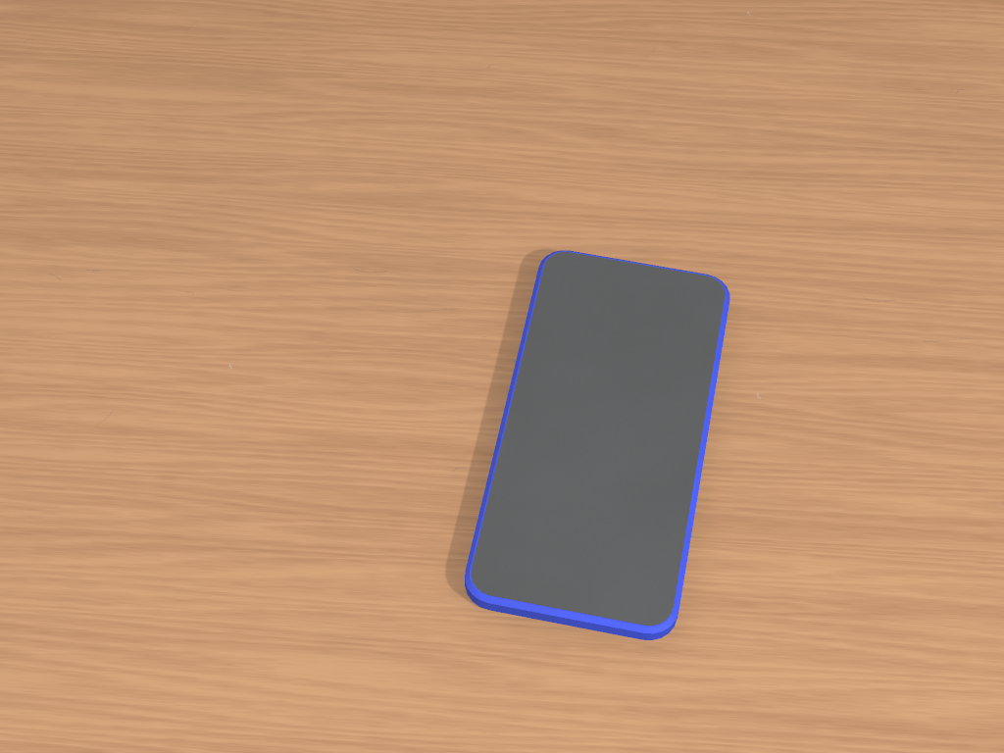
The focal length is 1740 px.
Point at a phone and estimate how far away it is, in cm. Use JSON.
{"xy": [601, 447], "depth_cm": 58.0}
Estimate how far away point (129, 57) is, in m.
0.684
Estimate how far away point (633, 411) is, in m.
0.588
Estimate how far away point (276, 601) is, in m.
0.556
